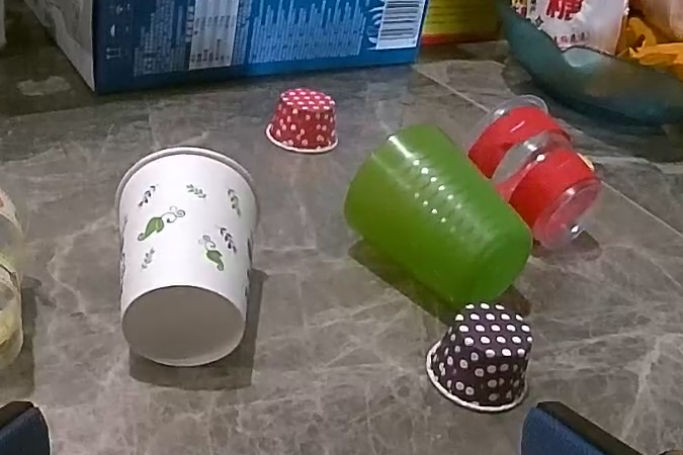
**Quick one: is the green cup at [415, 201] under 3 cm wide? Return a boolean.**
false

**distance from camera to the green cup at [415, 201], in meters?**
0.36 m

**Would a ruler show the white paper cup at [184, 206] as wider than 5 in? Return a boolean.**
false

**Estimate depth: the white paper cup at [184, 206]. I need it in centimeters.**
32 cm

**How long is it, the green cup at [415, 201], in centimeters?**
10 cm

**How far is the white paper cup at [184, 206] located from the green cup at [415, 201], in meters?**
0.12 m

